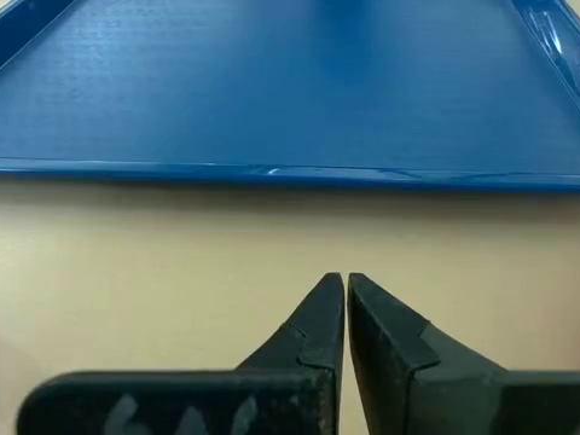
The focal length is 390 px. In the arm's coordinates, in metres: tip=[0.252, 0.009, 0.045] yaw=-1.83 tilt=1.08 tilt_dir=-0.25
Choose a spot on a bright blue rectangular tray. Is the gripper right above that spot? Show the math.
Bright blue rectangular tray: pixel (428, 94)
Where the gripper would land: (336, 377)
Offset right in the picture ≈ 0.071 m
Offset up in the picture ≈ 0.184 m
Picture right, in the arm's axes = (cos(yaw), sin(yaw)) = (cos(-1.83), sin(-1.83)) = (-0.256, -0.967)
Picture up, in the arm's axes = (-sin(yaw), cos(yaw)) = (0.967, -0.256)
Move = offset right * picture right + offset up * picture up = 0.071 * (-0.256, -0.967) + 0.184 * (0.967, -0.256) = (0.160, -0.116) m
New position = tip + move = (0.252, 0.009) + (0.160, -0.116) = (0.412, -0.107) m
Distance to move = sqrt(0.160^2 + (-0.116)^2) = 0.198 m
Lined up (within 0.02 m)? 0.198 >= 0.02, so no
